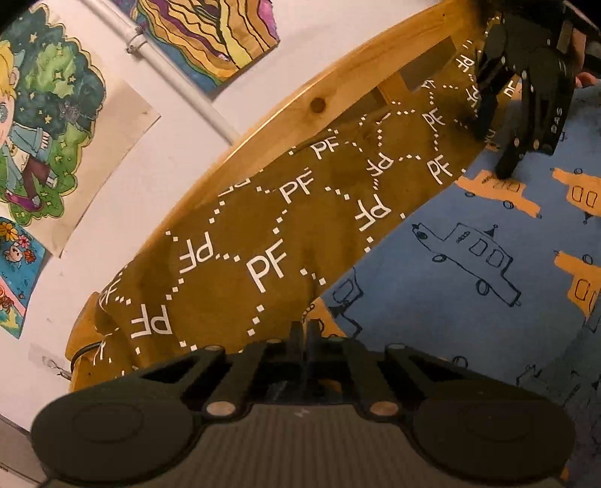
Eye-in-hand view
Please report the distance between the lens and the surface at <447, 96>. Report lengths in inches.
approximately 10.8 inches
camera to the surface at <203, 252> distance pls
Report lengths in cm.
approximately 21.8 centimetres
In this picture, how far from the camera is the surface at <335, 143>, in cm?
approximately 27.1 centimetres
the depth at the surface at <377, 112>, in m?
approximately 0.304 metres
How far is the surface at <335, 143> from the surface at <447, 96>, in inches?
approximately 6.8 inches
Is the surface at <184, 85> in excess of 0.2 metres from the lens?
yes
